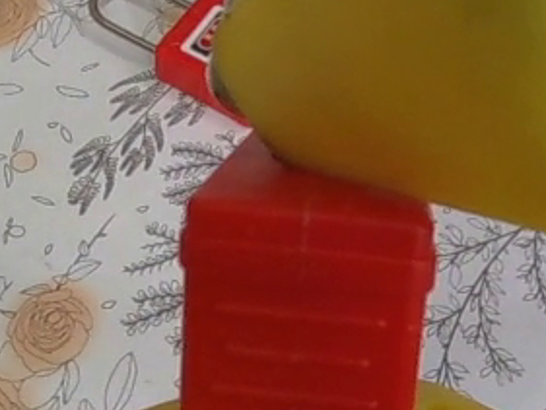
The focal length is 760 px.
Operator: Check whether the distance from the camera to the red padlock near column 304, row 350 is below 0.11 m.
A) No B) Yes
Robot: B
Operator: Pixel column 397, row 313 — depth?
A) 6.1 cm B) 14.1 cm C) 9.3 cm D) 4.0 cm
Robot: A
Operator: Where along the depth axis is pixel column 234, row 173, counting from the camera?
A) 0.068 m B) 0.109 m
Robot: A
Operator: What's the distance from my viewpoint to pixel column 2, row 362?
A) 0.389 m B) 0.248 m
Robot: B
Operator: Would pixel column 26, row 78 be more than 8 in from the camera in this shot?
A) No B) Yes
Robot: B
